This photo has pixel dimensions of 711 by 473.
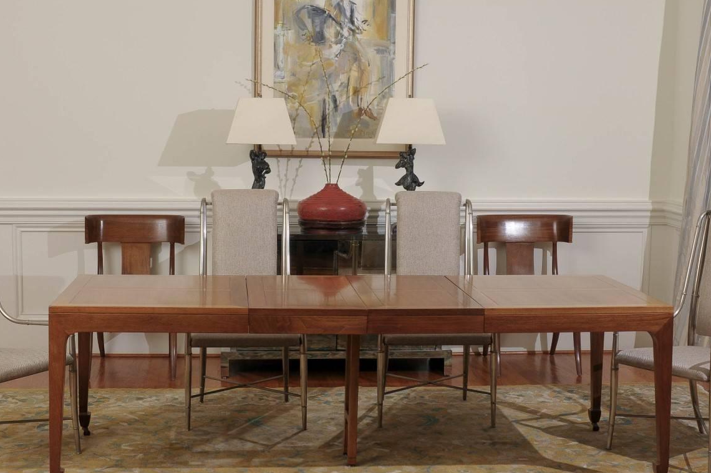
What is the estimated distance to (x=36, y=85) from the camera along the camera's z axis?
545 cm

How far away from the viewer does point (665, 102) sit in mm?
5868

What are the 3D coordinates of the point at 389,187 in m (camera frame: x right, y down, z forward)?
(0.20, -0.29, 5.73)

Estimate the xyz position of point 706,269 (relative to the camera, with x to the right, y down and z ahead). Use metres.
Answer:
(1.49, 0.14, 4.17)

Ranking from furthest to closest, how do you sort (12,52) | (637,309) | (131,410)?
(12,52) → (131,410) → (637,309)

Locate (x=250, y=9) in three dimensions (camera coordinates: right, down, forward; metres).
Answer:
(-0.60, -1.29, 5.54)

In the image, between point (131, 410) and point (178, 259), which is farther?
point (178, 259)

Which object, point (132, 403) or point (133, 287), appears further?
point (132, 403)

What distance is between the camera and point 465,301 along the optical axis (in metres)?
3.53

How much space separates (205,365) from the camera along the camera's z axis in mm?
4687

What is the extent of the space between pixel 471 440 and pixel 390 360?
4.58 ft

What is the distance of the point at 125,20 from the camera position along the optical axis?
17.9 ft

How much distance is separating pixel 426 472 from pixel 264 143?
2.06m

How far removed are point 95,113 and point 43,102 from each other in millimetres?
293

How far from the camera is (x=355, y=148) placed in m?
5.67

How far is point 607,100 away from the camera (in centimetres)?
583

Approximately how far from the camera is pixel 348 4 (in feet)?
18.3

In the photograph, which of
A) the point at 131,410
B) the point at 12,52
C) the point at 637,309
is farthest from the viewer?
the point at 12,52

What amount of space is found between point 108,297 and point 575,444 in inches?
79.0

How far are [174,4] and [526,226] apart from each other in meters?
2.35

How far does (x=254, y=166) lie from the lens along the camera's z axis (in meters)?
5.40

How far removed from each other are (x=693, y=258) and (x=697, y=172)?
54.8 inches

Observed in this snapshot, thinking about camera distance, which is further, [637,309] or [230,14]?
[230,14]
